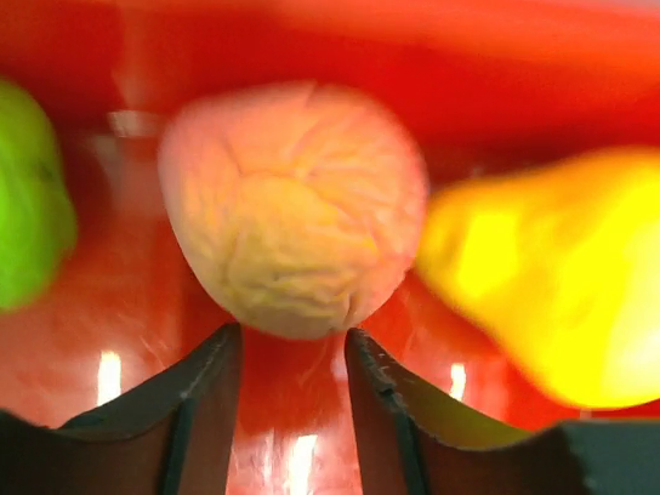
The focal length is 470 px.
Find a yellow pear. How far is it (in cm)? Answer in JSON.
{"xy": [561, 259], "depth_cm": 12.8}
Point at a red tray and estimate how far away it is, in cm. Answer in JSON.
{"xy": [501, 78], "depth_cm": 11.4}
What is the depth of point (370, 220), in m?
0.109
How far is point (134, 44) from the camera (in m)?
0.101
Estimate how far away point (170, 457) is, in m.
0.064
